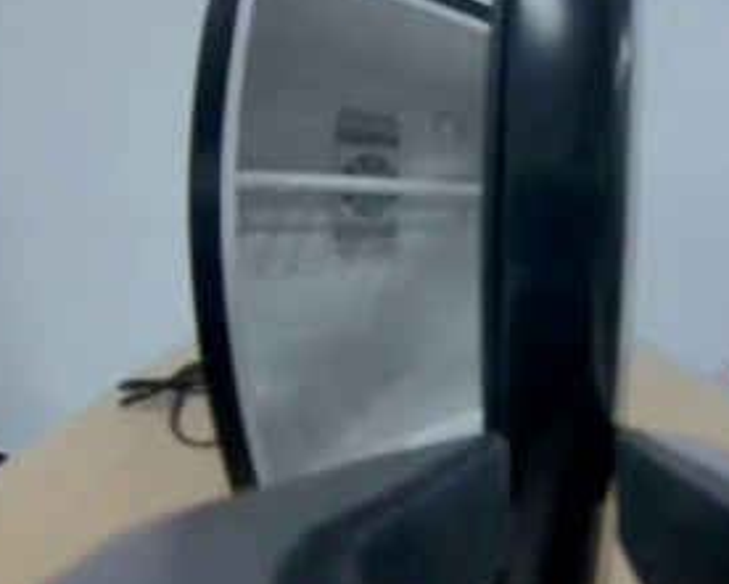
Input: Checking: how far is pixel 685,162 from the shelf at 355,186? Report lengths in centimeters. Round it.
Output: The straight-line distance between pixel 685,162 and the shelf at 355,186 is 116 centimeters.
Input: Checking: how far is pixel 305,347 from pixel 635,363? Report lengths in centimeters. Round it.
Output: The straight-line distance between pixel 305,347 and pixel 635,363 is 55 centimeters.
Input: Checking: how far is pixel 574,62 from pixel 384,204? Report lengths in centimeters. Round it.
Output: The straight-line distance between pixel 574,62 and pixel 384,204 is 48 centimeters.
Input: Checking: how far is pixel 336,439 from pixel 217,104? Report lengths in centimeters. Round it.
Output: The straight-line distance between pixel 336,439 and pixel 217,104 is 32 centimeters.
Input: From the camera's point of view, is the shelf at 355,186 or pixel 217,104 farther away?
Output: Comparing the shelf at 355,186 and pixel 217,104, the more distant object is the shelf at 355,186.
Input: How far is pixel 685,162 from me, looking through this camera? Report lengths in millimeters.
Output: In this image, the depth of pixel 685,162 is roughly 928 millimeters.
